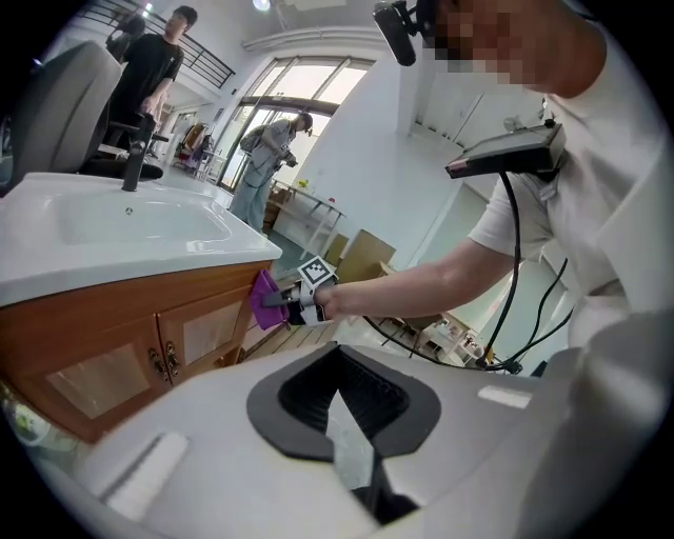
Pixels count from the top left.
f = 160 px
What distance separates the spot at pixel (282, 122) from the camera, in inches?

Around 50.0in.

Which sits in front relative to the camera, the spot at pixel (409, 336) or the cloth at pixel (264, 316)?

The cloth at pixel (264, 316) is closer to the camera.

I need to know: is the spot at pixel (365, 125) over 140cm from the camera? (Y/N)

Y

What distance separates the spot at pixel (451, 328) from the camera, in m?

That's 2.367m.

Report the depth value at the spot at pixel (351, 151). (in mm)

2394mm, roughly.

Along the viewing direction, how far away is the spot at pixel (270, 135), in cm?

Looks like 128.5cm.

